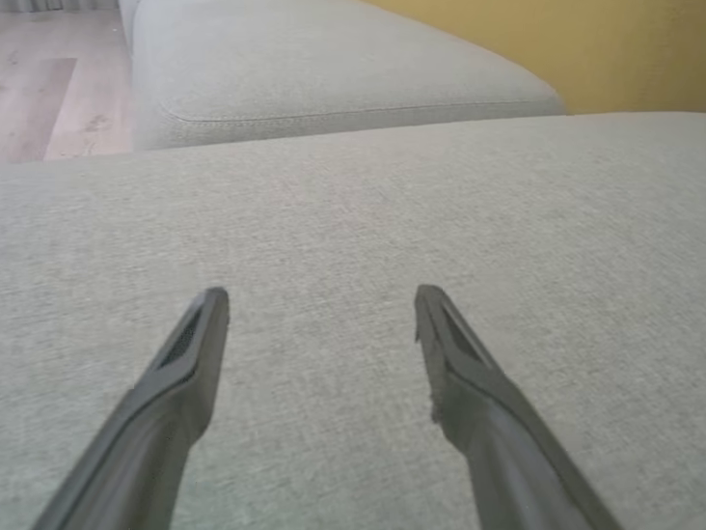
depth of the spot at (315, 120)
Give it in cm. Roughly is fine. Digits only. 51
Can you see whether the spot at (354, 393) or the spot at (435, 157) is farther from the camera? spot at (435, 157)
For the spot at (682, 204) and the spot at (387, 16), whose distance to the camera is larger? spot at (387, 16)
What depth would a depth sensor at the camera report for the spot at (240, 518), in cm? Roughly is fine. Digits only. 11
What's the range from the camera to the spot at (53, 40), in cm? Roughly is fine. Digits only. 210
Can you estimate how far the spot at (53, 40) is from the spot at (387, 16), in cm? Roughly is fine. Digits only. 202
